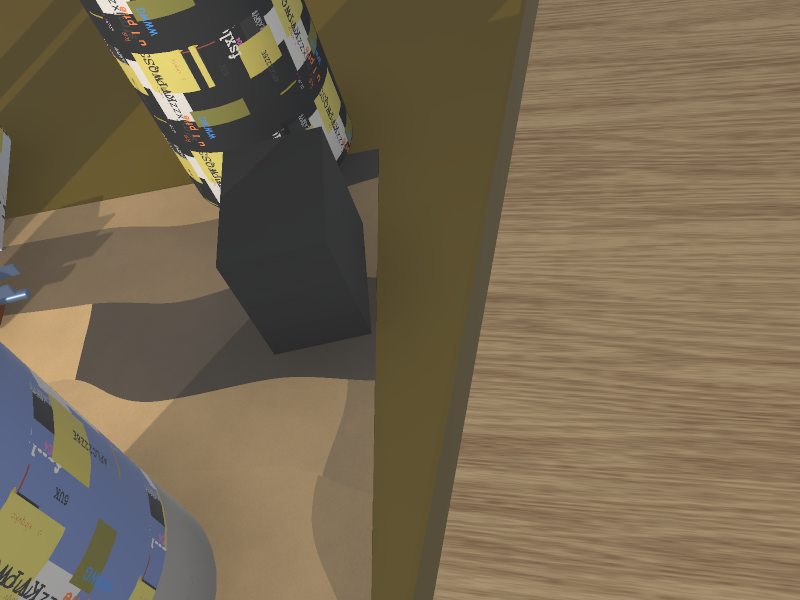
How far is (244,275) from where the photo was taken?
32.6cm

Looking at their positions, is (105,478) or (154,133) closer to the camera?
(105,478)

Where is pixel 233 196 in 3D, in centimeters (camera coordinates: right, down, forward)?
(-6.5, -4.1, 34.2)

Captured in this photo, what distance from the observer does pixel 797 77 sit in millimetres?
1364

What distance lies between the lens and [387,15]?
0.493m

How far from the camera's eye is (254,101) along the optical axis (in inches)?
14.38

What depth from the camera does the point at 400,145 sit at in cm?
42.6

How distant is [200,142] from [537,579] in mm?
779

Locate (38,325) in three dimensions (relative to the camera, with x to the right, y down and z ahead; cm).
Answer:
(-17.2, 1.2, 41.4)

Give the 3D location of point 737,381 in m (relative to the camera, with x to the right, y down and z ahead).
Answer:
(0.423, 0.102, 1.089)

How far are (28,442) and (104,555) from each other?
0.047 m

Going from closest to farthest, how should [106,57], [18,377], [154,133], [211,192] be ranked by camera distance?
[18,377]
[211,192]
[154,133]
[106,57]

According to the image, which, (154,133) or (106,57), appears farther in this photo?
(106,57)

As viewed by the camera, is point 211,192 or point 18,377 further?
point 211,192

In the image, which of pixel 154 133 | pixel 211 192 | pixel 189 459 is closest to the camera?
pixel 189 459

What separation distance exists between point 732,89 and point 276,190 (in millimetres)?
1229

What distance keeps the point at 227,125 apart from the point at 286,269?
8.4cm

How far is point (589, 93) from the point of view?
1.458 meters

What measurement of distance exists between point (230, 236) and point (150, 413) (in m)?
0.091

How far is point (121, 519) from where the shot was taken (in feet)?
0.845

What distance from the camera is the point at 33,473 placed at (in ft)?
0.725

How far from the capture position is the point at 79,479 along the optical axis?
0.787 ft

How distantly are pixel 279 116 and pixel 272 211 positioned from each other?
0.212 feet
